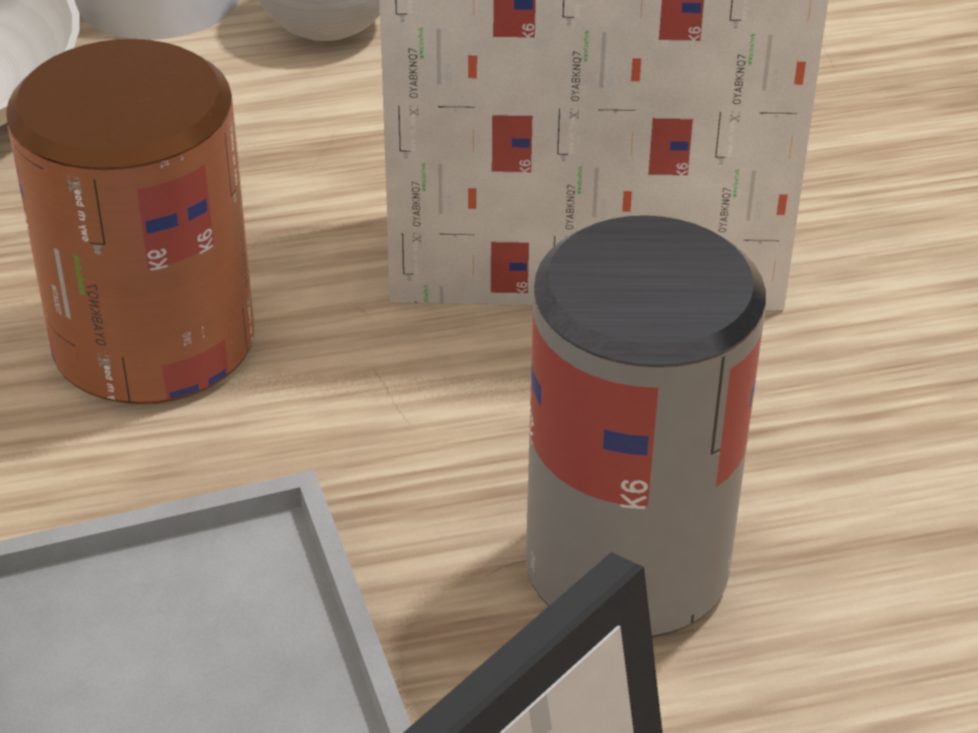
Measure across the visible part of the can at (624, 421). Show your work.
Real size ≈ 6.4 cm
Edges: (530, 409), (747, 438)
Apparent size = √((747 - 530)² + (438 - 409)²) = 219 px
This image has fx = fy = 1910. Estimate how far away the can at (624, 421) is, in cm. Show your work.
Distance = focal length × real size / apparent size = 1910 × 6.4 / 219 = 55.8 cm
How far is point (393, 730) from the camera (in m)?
0.557
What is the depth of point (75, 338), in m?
0.661
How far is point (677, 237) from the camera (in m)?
0.555
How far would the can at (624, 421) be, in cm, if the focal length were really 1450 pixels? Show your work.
Distance = focal length × real size / apparent size = 1450 × 6.4 / 219 = 42.4 cm
